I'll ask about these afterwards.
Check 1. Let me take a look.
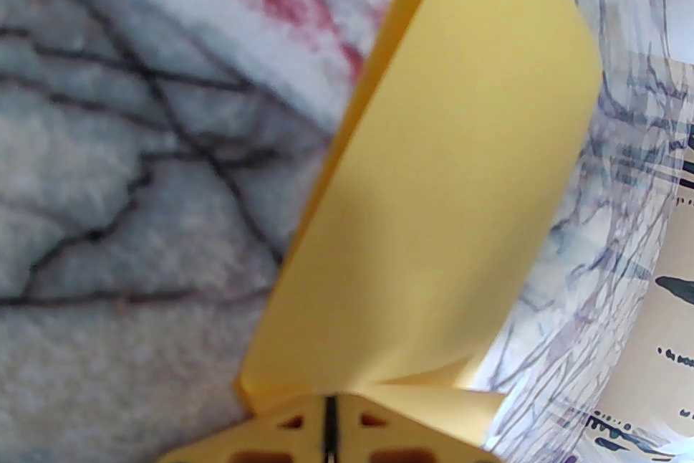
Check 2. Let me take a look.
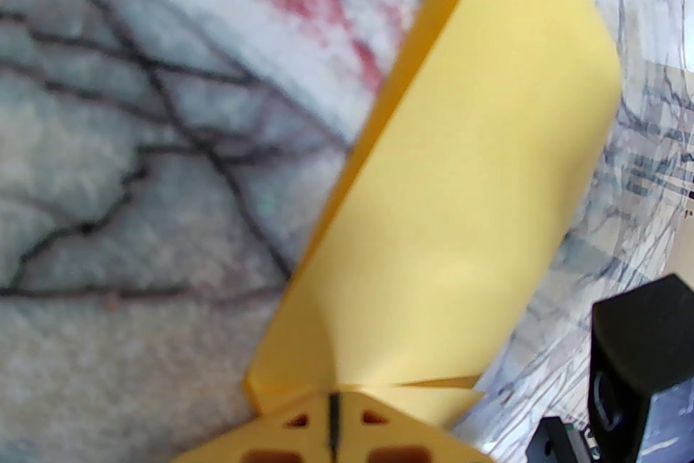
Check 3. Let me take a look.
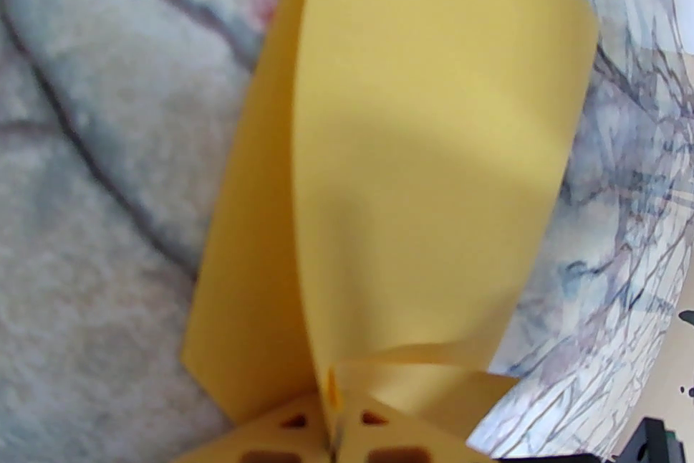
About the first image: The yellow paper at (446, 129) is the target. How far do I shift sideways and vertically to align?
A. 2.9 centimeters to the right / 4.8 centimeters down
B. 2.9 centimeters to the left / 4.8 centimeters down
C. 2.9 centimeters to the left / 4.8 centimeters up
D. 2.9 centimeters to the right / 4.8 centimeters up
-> D.
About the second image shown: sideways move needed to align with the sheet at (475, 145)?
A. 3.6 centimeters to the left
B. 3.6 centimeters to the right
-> B.
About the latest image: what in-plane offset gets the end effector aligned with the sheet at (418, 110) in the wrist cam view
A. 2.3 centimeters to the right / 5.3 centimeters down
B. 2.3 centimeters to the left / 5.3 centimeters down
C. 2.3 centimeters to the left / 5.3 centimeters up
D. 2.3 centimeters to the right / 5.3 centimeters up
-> D.
